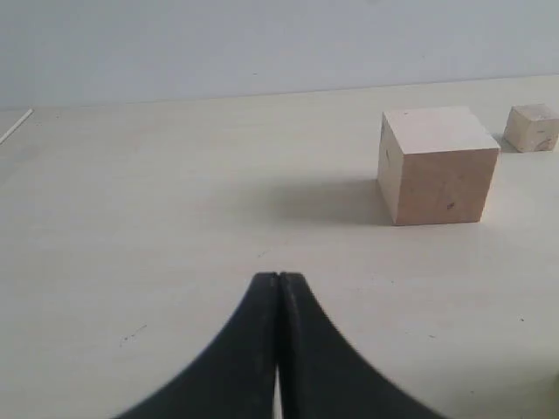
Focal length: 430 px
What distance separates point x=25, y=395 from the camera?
28.5 cm.
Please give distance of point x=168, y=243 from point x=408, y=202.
22.2 cm.
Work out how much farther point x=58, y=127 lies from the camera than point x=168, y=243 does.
21.7 cm.
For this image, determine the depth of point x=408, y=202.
38.4 cm.
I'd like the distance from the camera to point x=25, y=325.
33.3 cm.
